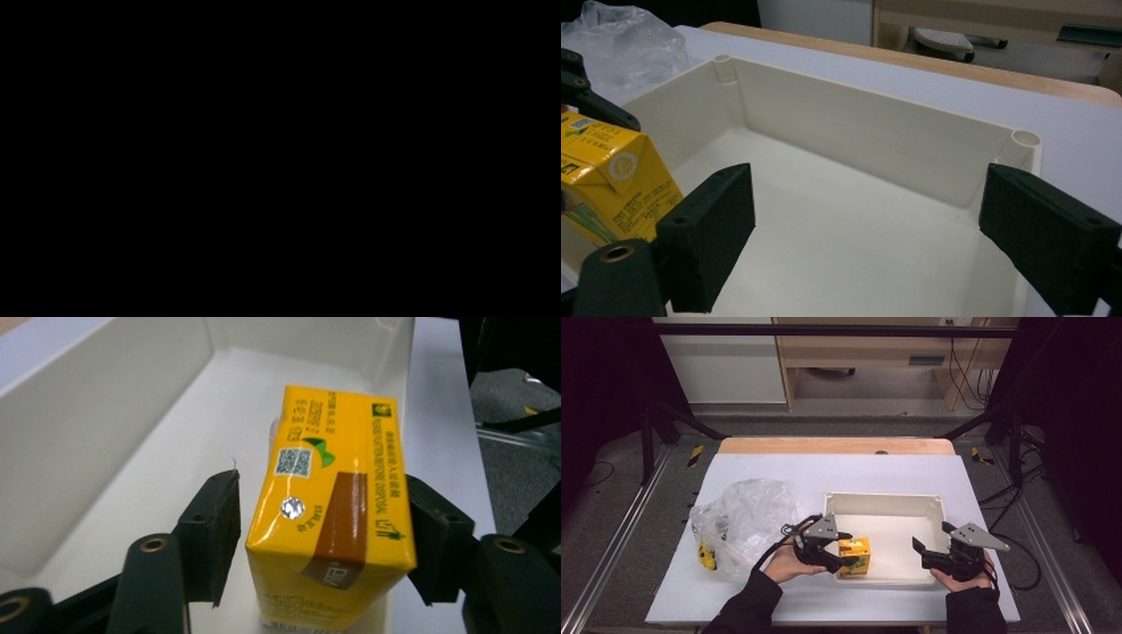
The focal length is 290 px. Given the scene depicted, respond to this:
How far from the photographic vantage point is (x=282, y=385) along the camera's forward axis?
10.85 inches

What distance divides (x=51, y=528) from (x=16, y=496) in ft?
0.096

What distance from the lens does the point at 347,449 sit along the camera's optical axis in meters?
0.096

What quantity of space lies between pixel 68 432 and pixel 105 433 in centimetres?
2.6

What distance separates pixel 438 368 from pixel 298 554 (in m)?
0.309

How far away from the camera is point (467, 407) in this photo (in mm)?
266

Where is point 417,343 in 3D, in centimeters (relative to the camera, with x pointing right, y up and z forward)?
(15.7, 15.2, 32.8)

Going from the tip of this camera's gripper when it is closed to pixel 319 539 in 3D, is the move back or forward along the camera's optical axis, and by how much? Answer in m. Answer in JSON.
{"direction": "back", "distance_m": 0.033}

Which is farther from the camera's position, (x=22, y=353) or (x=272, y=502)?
(x=22, y=353)

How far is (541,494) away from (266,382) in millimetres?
1235

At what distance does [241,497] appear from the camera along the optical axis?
0.658ft

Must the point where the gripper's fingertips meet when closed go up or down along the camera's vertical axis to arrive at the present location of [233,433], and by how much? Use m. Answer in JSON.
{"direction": "up", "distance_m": 0.042}

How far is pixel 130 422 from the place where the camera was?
0.212m

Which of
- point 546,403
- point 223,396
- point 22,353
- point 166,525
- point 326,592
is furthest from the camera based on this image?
point 546,403

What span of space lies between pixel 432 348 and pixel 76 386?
0.345 m

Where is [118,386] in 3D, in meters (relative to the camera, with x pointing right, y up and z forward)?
(-0.112, 0.062, 0.197)

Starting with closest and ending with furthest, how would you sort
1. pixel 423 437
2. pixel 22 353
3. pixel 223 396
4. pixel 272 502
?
pixel 272 502 → pixel 423 437 → pixel 223 396 → pixel 22 353

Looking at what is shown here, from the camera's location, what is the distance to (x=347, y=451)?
0.315 feet

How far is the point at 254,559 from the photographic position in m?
0.069

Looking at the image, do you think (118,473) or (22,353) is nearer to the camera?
(118,473)

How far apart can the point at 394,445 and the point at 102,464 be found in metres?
0.187

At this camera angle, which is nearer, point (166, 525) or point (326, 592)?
point (326, 592)

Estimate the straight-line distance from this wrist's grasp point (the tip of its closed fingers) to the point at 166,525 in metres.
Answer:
0.113

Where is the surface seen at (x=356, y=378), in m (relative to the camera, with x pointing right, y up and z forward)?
(0.074, 0.095, 0.280)

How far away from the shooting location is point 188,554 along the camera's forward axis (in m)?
0.074

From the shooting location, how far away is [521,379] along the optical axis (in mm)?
1474

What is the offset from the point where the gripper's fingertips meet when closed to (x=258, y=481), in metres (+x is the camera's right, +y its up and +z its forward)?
(-0.026, 0.003, 0.095)
